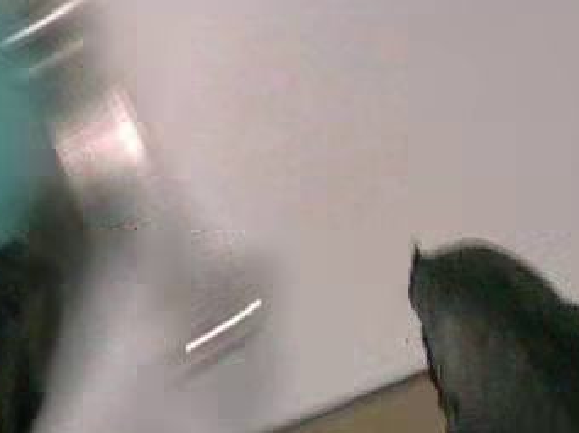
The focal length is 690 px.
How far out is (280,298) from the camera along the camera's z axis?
7.96 inches

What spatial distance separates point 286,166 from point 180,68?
0.053 metres

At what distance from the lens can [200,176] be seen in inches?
8.55

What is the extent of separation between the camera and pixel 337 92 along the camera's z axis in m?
0.229

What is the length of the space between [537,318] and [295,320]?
0.125m

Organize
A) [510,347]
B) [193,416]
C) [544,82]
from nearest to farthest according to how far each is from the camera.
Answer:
1. [510,347]
2. [193,416]
3. [544,82]

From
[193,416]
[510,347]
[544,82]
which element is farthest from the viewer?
[544,82]

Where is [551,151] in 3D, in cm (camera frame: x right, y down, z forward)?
(7.8, -2.0, 22.0)

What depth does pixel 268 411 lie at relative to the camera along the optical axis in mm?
191

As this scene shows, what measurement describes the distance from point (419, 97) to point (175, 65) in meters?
0.082

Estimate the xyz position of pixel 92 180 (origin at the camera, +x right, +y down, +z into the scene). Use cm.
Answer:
(-6.4, -1.1, 21.5)

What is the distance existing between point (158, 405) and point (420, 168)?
0.106 metres

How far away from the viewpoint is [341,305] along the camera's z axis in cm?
20.2

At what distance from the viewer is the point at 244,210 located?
0.698 feet

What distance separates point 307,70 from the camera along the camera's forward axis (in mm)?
232

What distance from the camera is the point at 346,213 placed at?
212mm

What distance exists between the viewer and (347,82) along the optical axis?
23.0 centimetres

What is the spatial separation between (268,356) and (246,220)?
42 millimetres

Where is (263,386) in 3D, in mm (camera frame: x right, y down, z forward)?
(-8, 48, 193)

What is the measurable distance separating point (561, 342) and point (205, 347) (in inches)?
5.31

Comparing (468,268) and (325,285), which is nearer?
(468,268)

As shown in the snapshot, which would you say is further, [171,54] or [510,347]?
[171,54]

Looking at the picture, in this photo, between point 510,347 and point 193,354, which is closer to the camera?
point 510,347
